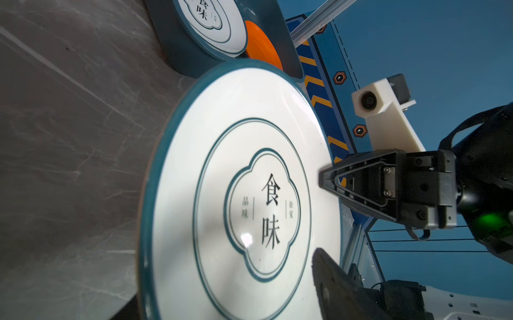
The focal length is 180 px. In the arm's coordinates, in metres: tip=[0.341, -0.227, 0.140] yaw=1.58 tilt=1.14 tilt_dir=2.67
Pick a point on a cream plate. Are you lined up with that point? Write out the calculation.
Cream plate: at (239, 216)
Going straight down, the gripper lands at: (243, 260)
Gap right in the image ≈ -0.007 m
Gap up in the image ≈ 0.021 m
Image right, in the arm's axes = (cos(yaw), sin(yaw)) = (cos(1.58), sin(1.58)) = (-0.009, 1.000)
Image up, in the arm's axes = (-sin(yaw), cos(yaw)) = (-1.000, -0.009)
Move = gap right · image right + gap up · image up = -0.007 · (-0.009, 1.000) + 0.021 · (-1.000, -0.009) = (-0.021, -0.007) m
New position = tip + move = (0.341, -0.227) + (-0.021, -0.007) = (0.320, -0.234) m
Distance to move = √((-0.021)² + (-0.007)²) = 0.022 m
Lined up (within 0.02 m)? 0.022 ≥ 0.02, so no
